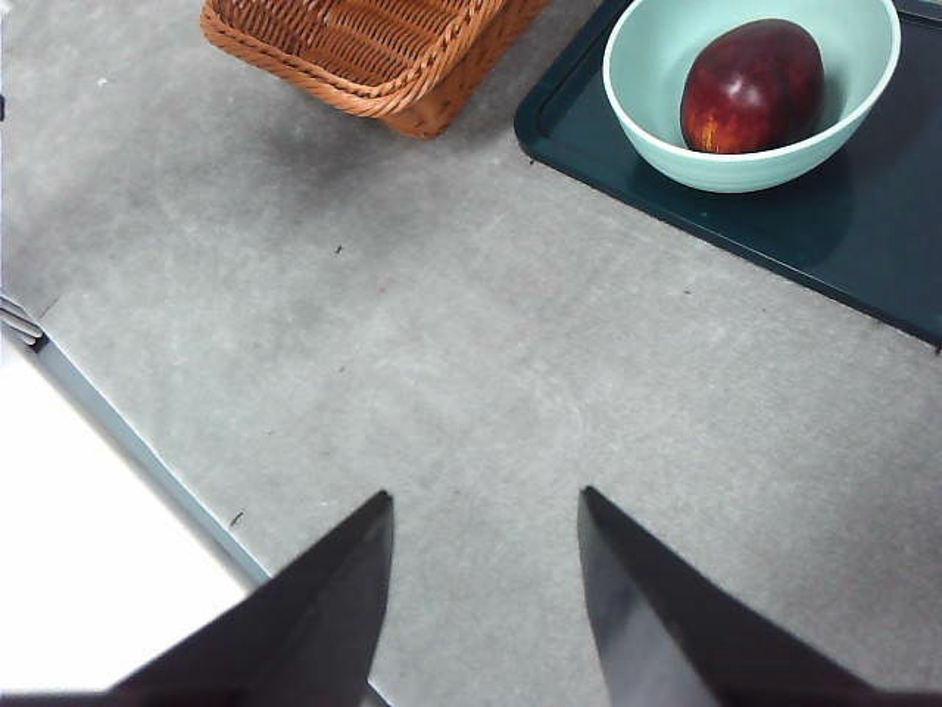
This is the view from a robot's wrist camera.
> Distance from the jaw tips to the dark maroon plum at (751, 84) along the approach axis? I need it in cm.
~20.1 centimetres
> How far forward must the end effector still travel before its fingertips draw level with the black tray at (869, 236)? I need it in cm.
~19.2 centimetres
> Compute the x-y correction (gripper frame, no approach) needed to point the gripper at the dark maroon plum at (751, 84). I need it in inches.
4.5 inches to the right / 3.0 inches up
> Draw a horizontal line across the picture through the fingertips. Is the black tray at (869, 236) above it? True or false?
true
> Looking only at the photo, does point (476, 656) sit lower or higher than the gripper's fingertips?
lower
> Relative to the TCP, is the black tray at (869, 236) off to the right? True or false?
true
